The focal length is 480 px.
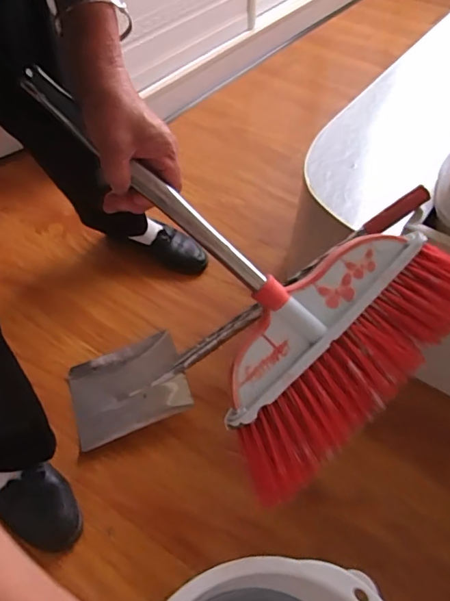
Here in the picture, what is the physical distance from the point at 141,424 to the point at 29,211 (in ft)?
2.07

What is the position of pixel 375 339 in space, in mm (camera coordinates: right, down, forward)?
(149, 39, 473)

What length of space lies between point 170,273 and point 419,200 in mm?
506

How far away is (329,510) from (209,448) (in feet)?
0.68

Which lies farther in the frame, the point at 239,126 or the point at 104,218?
the point at 239,126

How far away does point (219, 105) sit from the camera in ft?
5.22

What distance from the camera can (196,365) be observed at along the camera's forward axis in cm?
86.3

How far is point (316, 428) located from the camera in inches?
17.85

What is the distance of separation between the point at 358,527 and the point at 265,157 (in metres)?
1.08

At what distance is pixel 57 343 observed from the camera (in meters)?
0.90

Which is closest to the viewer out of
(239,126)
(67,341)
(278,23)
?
(67,341)

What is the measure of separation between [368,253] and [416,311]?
2.96 inches

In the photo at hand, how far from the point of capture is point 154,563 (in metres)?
0.66

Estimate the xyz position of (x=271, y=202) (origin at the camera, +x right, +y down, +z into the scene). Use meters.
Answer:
(0.134, -0.282, 1.372)

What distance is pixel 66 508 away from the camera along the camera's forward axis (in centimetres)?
68.7

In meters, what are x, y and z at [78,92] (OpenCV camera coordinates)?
(-0.119, -0.170, 0.390)

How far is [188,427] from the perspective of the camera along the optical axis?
805 mm

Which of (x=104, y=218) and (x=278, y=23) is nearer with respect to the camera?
(x=104, y=218)

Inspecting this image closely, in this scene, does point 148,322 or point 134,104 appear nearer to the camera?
point 134,104

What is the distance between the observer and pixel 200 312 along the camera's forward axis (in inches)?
36.60

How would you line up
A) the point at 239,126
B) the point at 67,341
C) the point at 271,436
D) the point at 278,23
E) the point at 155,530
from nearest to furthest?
the point at 271,436
the point at 155,530
the point at 67,341
the point at 239,126
the point at 278,23

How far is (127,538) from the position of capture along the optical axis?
68.2 centimetres

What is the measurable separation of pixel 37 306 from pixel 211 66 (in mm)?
1091
